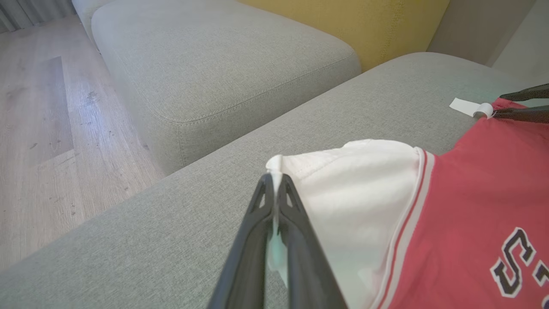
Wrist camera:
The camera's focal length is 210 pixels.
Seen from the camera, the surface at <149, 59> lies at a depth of 48.2 centimetres.
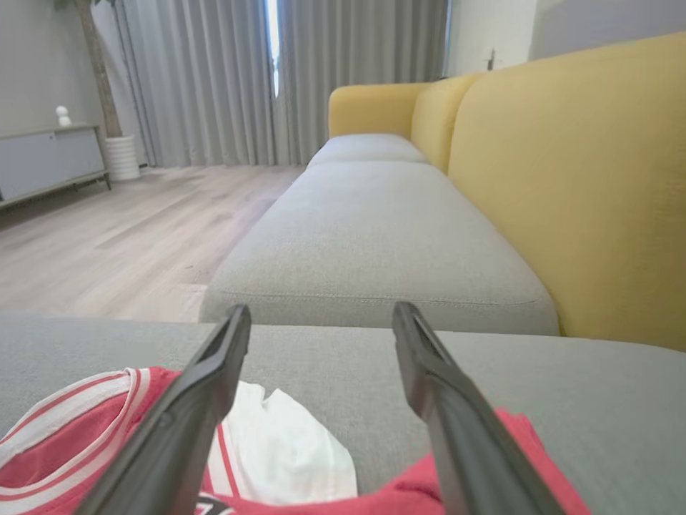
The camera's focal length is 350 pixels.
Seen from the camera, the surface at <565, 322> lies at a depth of 53.9 centimetres.
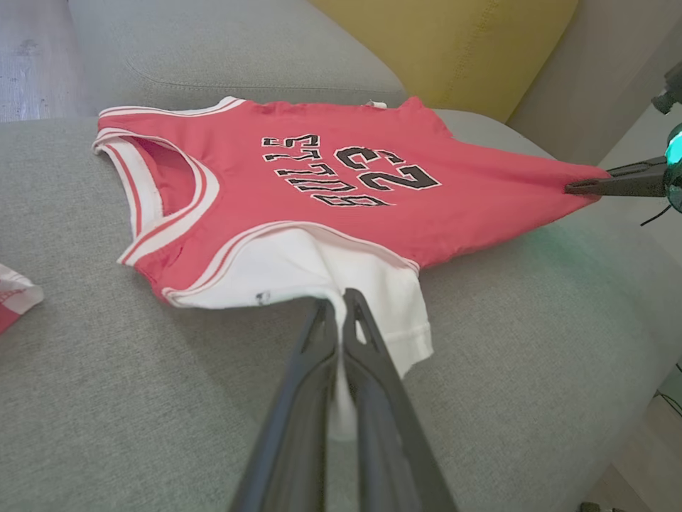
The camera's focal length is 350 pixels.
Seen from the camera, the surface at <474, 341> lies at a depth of 26.1 centimetres.
